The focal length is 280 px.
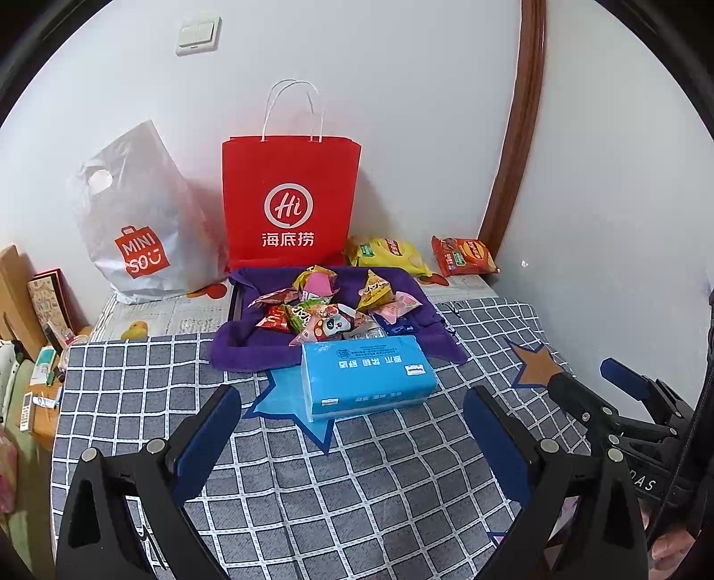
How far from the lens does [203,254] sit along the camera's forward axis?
1.432 ft

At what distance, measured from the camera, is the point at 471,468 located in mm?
274

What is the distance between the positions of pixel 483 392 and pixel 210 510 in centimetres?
28.2

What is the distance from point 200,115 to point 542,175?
0.811m

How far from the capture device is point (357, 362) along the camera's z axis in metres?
0.320

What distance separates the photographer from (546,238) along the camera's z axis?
0.557 m

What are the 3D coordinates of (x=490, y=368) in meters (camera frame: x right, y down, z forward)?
(0.234, 0.099, 0.415)

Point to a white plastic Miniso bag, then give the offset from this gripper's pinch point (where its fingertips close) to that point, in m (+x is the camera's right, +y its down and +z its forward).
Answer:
(143, 223), offset (-0.328, -0.171, 0.194)

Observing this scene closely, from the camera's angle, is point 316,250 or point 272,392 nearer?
point 272,392

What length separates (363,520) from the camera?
8.68 inches

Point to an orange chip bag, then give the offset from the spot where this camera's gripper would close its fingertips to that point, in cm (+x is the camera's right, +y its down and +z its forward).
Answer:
(464, 254), offset (29.3, -17.8, 53.0)

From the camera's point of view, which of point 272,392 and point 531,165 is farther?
point 531,165

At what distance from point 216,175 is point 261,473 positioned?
53.7 cm

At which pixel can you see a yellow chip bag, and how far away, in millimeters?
(388, 254), 588 millimeters

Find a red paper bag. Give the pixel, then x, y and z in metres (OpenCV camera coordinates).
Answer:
(290, 201), at (-0.104, -0.186, 0.435)

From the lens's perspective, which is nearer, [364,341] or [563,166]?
[364,341]

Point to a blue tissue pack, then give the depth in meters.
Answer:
[366,379], 0.306 meters

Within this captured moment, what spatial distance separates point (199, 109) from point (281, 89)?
0.168 meters

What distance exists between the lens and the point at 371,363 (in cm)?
32.2

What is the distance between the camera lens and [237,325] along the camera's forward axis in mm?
381

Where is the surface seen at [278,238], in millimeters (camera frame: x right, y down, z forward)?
(-133, -130, 475)

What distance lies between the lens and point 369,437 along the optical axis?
30.6 cm

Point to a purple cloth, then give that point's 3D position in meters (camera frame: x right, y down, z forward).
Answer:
[250, 353], at (-0.131, 0.055, 0.335)
